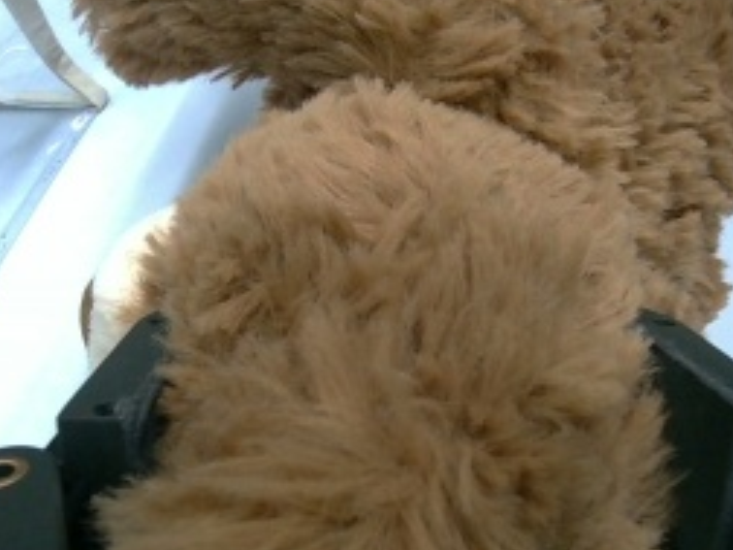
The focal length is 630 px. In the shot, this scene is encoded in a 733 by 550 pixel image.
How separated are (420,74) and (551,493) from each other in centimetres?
7.7

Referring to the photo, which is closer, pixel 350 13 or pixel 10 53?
pixel 350 13

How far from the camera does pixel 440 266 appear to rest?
78mm

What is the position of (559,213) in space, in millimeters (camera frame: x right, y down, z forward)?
(26, -8, 87)

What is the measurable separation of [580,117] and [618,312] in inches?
1.86

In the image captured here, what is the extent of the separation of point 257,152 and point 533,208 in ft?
0.130

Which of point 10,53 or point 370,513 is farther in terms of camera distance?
point 10,53

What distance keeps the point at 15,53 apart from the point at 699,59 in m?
0.287

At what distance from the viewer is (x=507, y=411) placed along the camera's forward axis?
7.0cm

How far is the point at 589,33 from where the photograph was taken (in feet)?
0.385

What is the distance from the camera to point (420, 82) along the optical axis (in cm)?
11.5

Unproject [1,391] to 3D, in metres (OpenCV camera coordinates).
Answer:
(-0.126, 0.040, 0.211)

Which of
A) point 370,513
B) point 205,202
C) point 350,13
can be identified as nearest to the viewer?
point 370,513

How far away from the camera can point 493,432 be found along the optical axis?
6.9 cm

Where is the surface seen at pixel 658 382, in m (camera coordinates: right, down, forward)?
(0.037, 0.014, 0.081)

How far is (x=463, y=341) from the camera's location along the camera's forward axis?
0.240ft

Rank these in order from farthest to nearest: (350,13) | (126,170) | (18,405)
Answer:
(126,170), (18,405), (350,13)

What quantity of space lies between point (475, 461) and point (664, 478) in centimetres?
2.6

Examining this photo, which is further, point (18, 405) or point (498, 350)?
point (18, 405)

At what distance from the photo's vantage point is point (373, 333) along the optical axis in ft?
0.241

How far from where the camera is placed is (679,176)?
0.427 ft

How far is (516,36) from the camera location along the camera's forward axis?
11.0cm
